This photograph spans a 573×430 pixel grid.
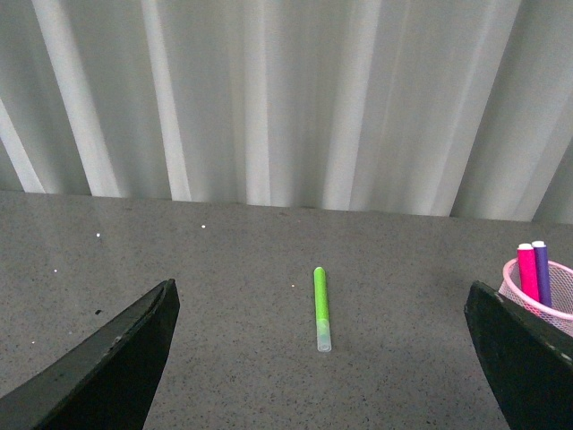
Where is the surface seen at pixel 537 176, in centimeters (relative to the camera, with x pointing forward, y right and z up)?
(62.2, 44.1, 7.8)

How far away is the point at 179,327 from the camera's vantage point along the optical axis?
0.424 metres

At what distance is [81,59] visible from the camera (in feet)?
1.775

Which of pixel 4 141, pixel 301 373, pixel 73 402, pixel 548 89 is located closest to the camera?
pixel 73 402

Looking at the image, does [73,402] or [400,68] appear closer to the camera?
[73,402]

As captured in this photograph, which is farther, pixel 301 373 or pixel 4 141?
pixel 4 141

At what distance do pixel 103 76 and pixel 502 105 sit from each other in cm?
66.1

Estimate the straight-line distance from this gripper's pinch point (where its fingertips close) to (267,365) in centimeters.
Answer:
31.5

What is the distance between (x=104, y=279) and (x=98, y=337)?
1.531 ft

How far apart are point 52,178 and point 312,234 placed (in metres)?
0.510

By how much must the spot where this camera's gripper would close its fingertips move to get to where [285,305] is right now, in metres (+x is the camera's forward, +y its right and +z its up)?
(0.359, -0.011, -0.089)

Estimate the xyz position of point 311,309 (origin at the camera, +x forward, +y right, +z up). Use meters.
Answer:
(0.456, 0.032, -0.114)

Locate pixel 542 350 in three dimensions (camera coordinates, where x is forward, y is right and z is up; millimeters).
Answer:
(72, 52, -27)

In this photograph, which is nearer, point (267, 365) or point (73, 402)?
point (73, 402)

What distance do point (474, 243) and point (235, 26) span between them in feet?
1.721

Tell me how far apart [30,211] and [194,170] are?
29.7 centimetres

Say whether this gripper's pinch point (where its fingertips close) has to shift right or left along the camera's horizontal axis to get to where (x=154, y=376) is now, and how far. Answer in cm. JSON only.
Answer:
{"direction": "left", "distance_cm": 4.1}

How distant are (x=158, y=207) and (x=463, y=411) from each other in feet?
1.813

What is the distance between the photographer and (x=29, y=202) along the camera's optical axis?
652 mm

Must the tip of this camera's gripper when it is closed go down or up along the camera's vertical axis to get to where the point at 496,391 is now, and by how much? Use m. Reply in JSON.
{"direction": "down", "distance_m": 0.021}

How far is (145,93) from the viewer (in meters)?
0.603

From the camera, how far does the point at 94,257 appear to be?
0.525m

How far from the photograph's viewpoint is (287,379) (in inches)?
14.64

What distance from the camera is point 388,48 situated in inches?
20.89

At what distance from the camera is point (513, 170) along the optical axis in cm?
62.2

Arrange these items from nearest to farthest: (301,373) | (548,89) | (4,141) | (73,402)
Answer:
(73,402), (301,373), (548,89), (4,141)

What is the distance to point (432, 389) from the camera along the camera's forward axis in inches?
14.56
